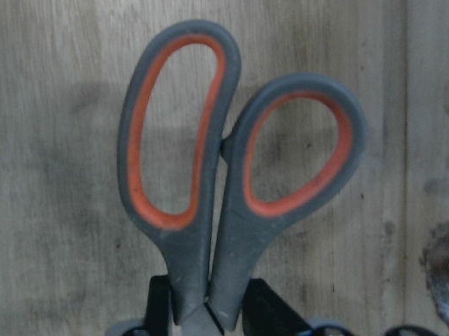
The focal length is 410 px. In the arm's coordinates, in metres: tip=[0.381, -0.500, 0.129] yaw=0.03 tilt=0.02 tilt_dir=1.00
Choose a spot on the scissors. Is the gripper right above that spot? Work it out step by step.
Scissors: pixel (206, 302)
Going straight down, the gripper lands at: (209, 299)
Gap right in the picture ≈ -0.002 m
Gap up in the picture ≈ 0.005 m
Picture right, in the arm's axes = (cos(yaw), sin(yaw)) = (cos(0.03), sin(0.03)) = (1.000, 0.030)
Picture up, in the arm's axes = (-sin(yaw), cos(yaw)) = (-0.030, 1.000)
Move = gap right × picture right + gap up × picture up = -0.002 × (1.000, 0.030) + 0.005 × (-0.030, 1.000) = (-0.002, 0.005) m
Goal = tip + move = (0.381, -0.500) + (-0.002, 0.005) = (0.379, -0.495) m
Length of the move = √((-0.002)² + 0.005²) = 0.005 m
Lined up (within 0.02 m)? 0.005 < 0.02, so yes
